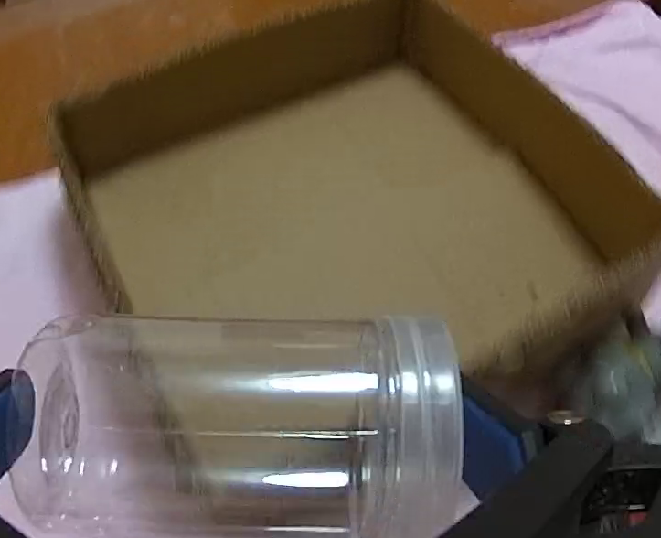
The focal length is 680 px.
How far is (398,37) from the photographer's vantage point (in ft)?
1.464

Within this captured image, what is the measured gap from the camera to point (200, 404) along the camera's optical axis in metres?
0.120

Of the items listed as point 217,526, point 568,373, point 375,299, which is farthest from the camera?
point 375,299

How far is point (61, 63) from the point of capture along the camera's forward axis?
480 millimetres

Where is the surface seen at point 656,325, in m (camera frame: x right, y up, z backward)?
(0.183, -0.033, -0.349)

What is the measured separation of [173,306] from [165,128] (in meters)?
0.122

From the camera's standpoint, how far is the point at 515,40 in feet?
1.617

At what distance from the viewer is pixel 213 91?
0.398 metres

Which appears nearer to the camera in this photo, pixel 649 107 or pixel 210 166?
pixel 210 166

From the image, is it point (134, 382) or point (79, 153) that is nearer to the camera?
point (134, 382)

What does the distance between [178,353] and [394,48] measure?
0.374 m

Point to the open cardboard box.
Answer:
[645,235]

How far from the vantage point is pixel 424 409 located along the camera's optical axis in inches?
4.77

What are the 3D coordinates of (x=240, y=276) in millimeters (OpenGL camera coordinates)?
(-46, -4, -349)

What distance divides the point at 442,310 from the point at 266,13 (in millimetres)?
305

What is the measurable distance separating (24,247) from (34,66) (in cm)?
18.8

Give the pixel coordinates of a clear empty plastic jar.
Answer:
(243,436)

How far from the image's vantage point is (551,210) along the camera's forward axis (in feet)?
1.226

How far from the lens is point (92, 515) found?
0.381ft
